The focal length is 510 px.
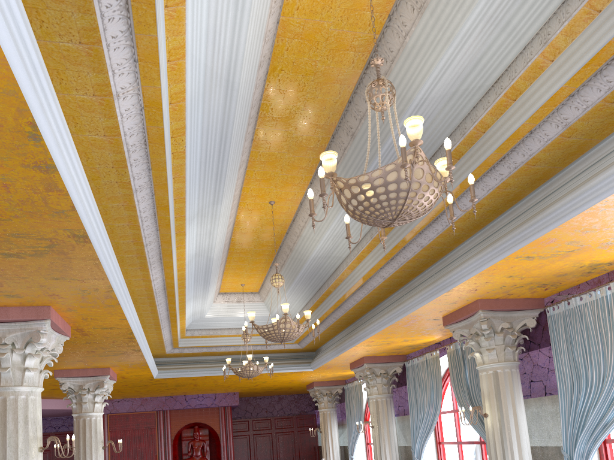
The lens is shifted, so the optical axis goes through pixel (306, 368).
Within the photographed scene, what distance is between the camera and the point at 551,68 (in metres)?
3.75

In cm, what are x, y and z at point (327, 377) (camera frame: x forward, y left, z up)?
(1542, -60, -29)

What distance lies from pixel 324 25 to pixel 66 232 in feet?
8.95

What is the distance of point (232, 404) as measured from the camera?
17.6 metres

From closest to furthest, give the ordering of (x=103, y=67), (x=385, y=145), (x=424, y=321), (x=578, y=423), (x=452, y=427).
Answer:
(x=103, y=67) → (x=385, y=145) → (x=578, y=423) → (x=424, y=321) → (x=452, y=427)

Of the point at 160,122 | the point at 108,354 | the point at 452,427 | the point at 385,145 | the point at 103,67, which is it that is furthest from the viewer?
the point at 452,427

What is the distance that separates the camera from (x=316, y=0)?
159 inches

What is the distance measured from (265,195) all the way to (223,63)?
3.25 metres

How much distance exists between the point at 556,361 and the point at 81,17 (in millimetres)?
6536

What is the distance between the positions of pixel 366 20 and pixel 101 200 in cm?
276

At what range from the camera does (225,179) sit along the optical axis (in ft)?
18.8

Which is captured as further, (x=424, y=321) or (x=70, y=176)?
(x=424, y=321)

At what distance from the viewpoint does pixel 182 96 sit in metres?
3.80

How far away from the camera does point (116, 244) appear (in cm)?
564

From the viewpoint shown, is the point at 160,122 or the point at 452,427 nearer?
the point at 160,122

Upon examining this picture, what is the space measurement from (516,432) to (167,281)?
540 centimetres

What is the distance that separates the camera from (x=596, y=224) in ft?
15.3

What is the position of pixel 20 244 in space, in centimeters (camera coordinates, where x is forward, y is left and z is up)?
(409, 228, 99)

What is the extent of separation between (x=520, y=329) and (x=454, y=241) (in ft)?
6.36

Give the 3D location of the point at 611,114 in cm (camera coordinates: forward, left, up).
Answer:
(392, -232, 194)

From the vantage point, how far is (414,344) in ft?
34.5

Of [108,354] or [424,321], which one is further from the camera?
[108,354]

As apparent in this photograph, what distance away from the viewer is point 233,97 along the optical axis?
4.37m
